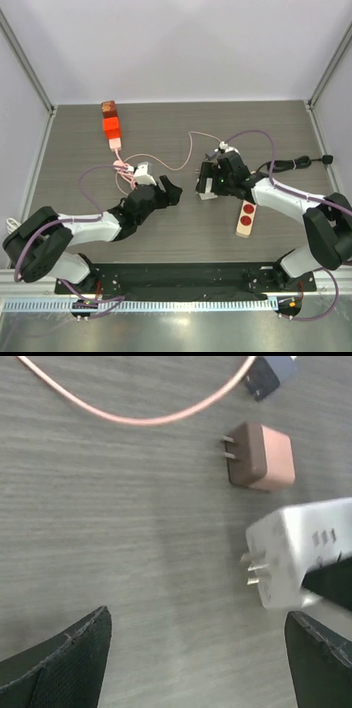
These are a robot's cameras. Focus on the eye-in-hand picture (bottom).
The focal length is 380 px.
1. Say whether the pink-brown plug at x=264, y=457 is less than 10 inches from the pincer tips. Format: JSON
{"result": true}
